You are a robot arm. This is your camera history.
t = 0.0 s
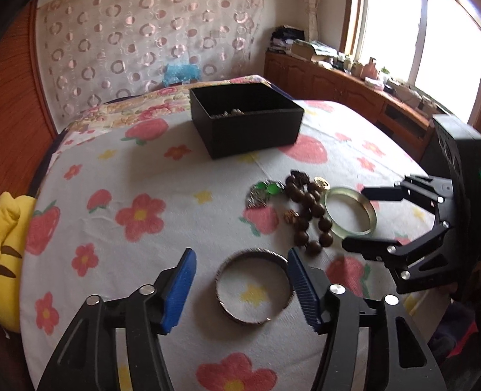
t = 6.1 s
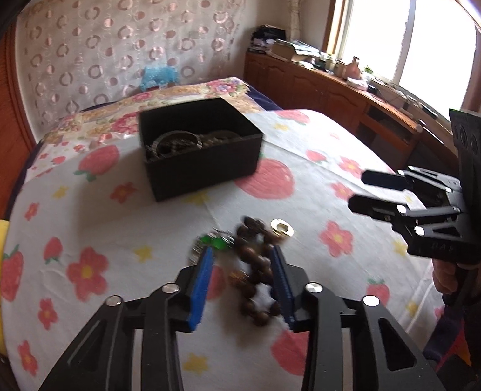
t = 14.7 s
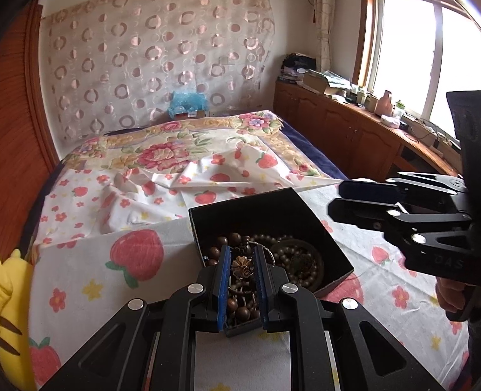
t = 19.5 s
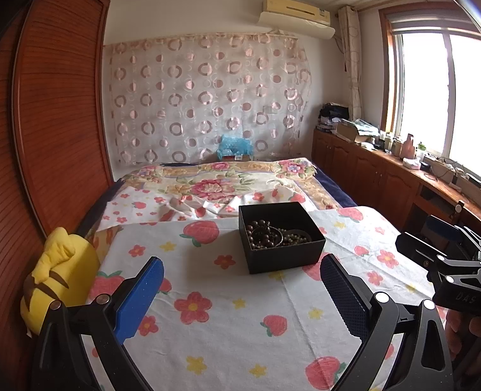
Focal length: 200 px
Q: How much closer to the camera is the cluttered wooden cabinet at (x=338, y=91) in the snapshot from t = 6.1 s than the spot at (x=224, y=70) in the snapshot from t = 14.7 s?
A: 52.2 cm
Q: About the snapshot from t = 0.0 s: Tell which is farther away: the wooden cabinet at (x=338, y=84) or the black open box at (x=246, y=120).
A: The wooden cabinet
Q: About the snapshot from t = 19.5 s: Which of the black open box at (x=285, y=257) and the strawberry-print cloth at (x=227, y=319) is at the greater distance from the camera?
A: The black open box
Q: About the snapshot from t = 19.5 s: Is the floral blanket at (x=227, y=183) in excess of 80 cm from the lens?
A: Yes
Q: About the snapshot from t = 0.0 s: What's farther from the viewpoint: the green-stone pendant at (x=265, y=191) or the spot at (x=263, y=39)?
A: The spot at (x=263, y=39)
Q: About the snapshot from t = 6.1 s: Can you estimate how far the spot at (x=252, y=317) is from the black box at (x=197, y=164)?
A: ~14.6 cm
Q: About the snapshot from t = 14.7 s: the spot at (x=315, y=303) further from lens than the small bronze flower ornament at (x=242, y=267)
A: No
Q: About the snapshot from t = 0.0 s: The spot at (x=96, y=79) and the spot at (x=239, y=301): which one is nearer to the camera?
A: The spot at (x=239, y=301)
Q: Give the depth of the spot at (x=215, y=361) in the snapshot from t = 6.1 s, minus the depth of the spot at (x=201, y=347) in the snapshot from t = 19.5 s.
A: -8.3 cm
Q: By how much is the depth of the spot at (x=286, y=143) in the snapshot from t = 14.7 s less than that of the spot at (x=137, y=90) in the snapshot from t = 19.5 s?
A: 57.1 cm
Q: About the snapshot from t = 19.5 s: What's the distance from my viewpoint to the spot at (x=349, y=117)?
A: ~187.4 cm
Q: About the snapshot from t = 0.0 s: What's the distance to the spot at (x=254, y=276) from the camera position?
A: ~14.3 cm
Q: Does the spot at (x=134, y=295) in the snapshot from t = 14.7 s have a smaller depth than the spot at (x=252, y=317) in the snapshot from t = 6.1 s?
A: No
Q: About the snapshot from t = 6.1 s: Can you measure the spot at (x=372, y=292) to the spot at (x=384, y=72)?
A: ~188.2 cm
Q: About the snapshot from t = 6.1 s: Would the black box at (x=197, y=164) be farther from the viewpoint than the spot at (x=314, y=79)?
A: No
